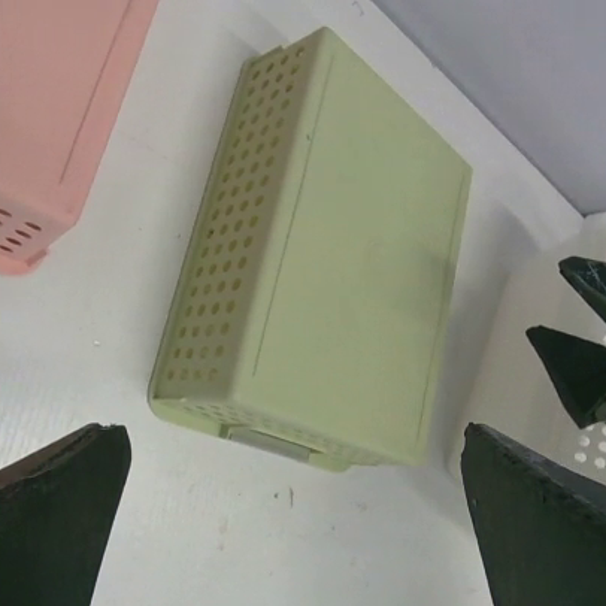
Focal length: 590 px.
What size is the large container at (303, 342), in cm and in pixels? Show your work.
Real size ≈ 28.9 cm
Edges: (278, 451), (384, 82)
Apparent size = √((384 - 278)² + (451 - 82)²) = 384 px
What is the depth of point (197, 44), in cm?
42.5
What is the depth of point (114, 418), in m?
0.376
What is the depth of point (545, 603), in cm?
9.8
